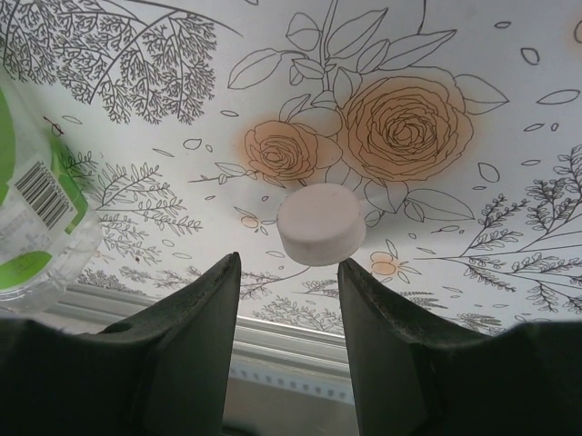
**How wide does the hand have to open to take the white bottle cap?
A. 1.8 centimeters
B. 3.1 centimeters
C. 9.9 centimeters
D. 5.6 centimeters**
B. 3.1 centimeters

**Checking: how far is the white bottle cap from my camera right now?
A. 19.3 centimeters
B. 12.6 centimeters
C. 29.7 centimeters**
B. 12.6 centimeters

